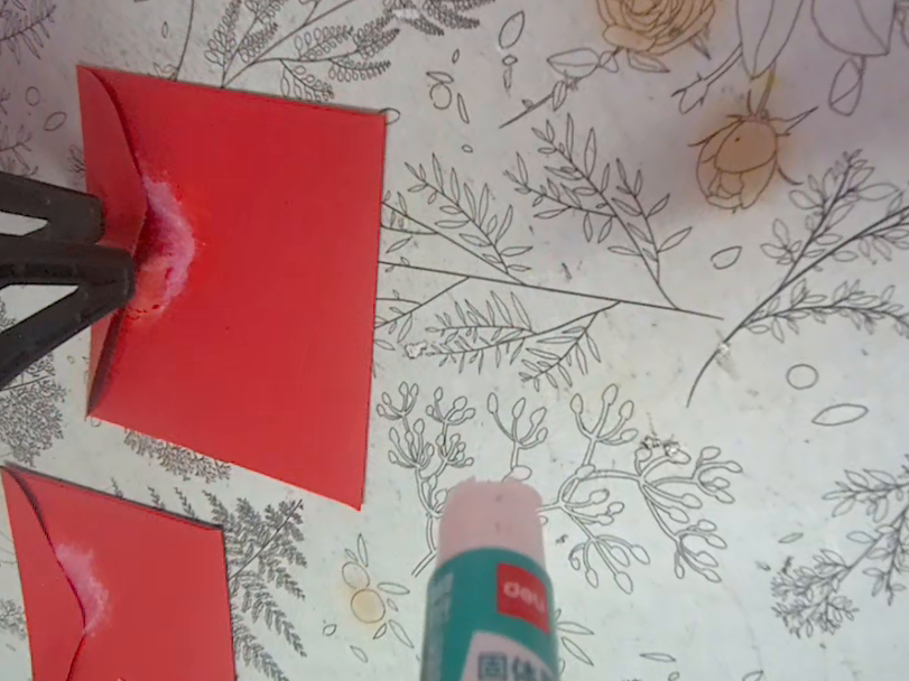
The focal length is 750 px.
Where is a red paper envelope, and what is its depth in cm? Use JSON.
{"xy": [233, 183], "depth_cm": 21.5}
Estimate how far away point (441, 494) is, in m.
0.211
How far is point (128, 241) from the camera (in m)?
0.234
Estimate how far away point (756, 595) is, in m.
0.184
